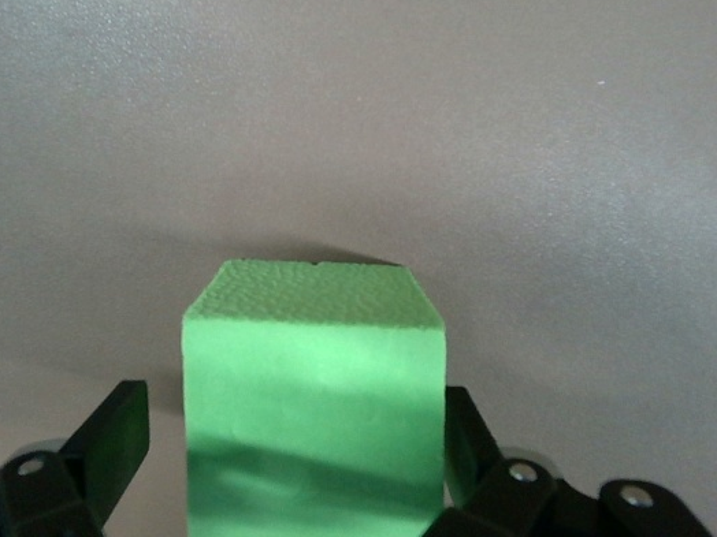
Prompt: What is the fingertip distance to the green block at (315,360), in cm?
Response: around 5.5 centimetres

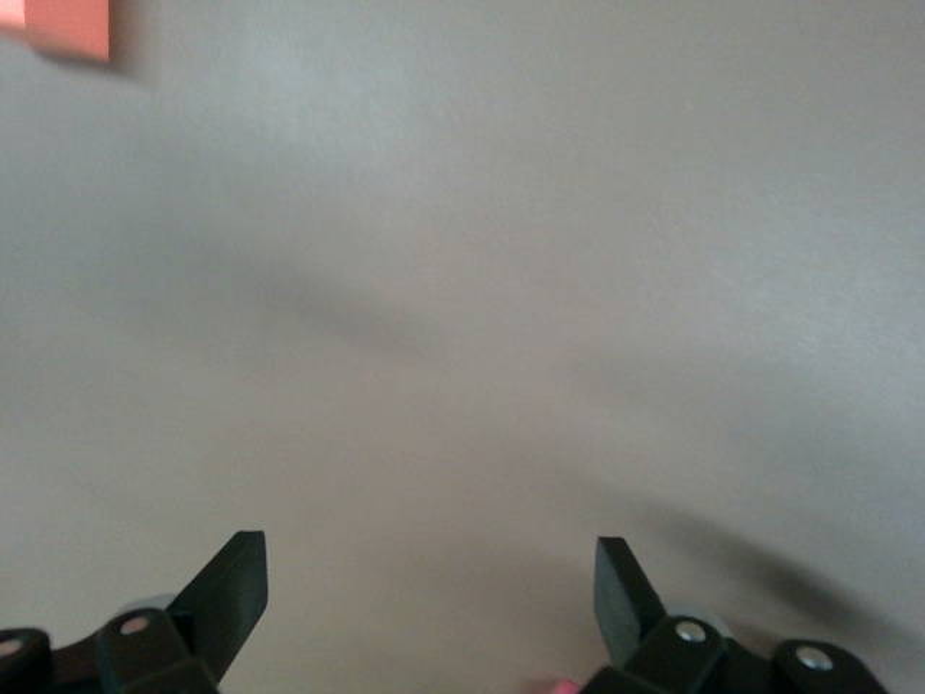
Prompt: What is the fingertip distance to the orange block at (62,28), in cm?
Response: around 38.9 centimetres

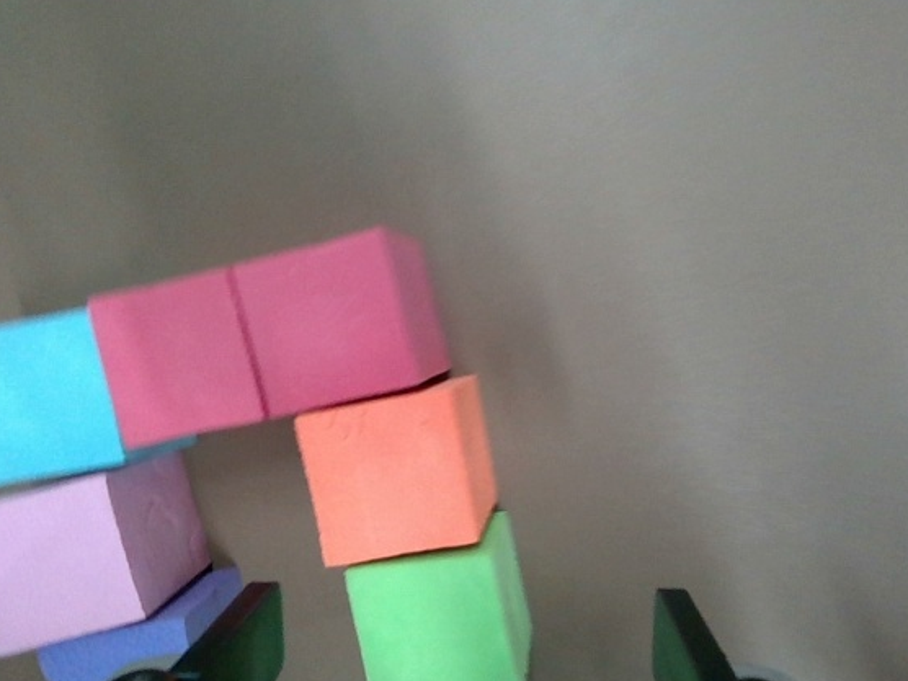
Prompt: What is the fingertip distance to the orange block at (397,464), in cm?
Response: around 8.3 centimetres

